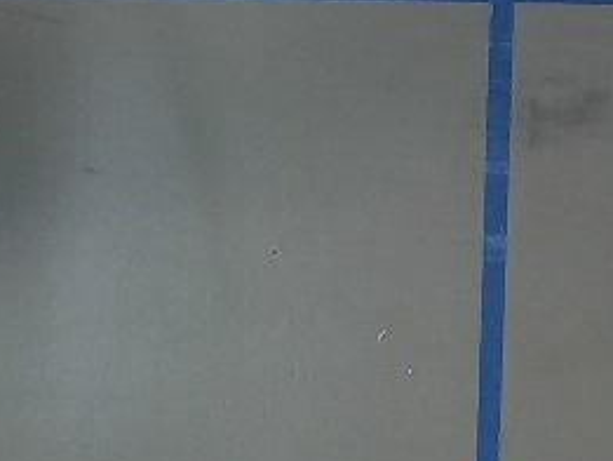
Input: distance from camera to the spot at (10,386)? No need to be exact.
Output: 19in
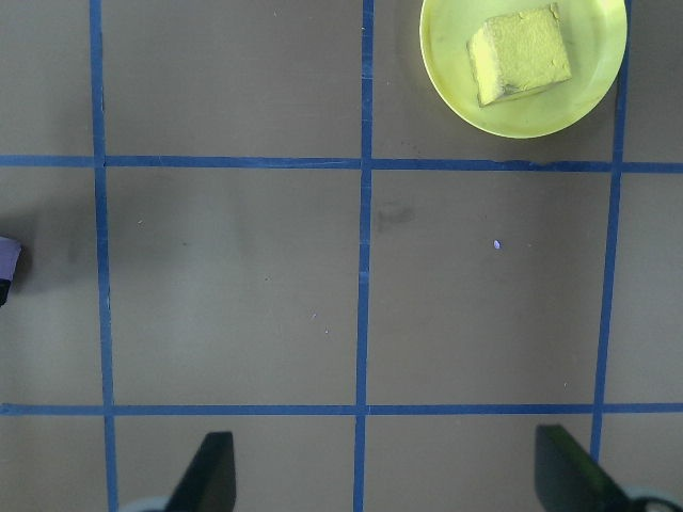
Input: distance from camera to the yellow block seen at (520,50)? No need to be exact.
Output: 15in
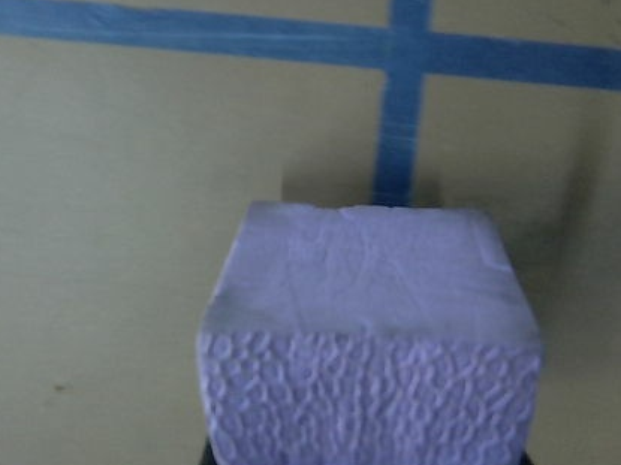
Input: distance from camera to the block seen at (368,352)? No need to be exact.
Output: 5in
